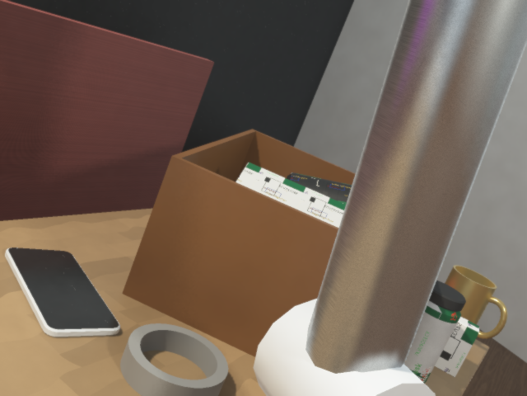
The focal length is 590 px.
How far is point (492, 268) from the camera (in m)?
3.443
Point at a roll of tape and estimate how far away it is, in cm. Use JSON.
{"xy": [178, 345], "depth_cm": 59.3}
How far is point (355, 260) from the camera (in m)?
0.358
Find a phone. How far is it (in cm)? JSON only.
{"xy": [61, 294], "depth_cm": 60.2}
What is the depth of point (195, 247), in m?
0.640
